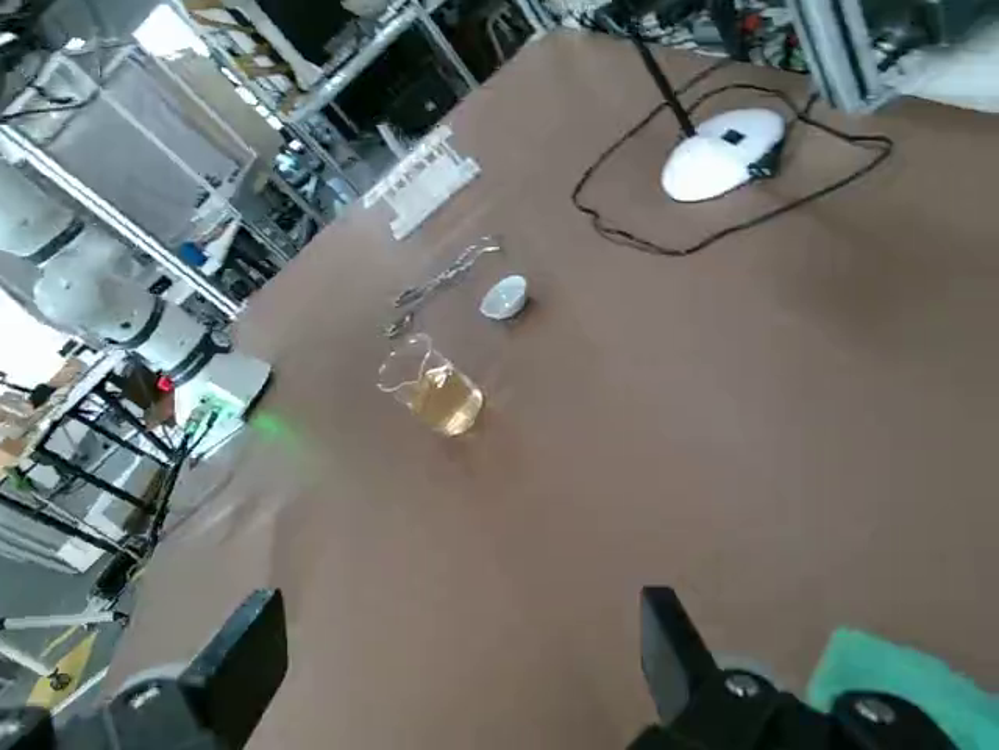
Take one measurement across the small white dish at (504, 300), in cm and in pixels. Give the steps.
Real size ~ 6.6 cm
Edges: (488, 318), (526, 280)
Apparent size = sqrt((526 - 488)**2 + (318 - 280)**2) = 54 px
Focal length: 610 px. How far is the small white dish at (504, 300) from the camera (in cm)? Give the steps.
Depth = focal length * real size / apparent size = 610 * 6.6 / 54 = 74.6 cm
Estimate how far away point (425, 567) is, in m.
0.58
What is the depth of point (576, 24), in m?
1.41
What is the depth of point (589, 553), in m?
0.47
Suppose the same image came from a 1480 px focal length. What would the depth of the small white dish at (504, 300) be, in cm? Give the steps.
Depth = focal length * real size / apparent size = 1480 * 6.6 / 54 = 180.9 cm
